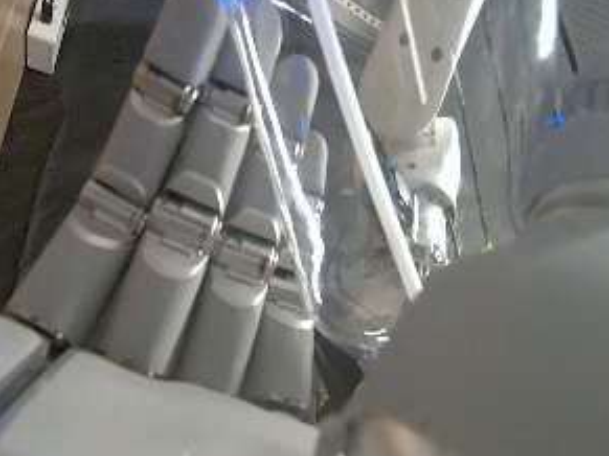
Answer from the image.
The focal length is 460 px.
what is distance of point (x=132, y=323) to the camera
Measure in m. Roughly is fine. 0.09
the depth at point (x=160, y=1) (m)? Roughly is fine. 1.06
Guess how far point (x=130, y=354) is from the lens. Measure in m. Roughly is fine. 0.09
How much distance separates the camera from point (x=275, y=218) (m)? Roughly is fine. 0.12
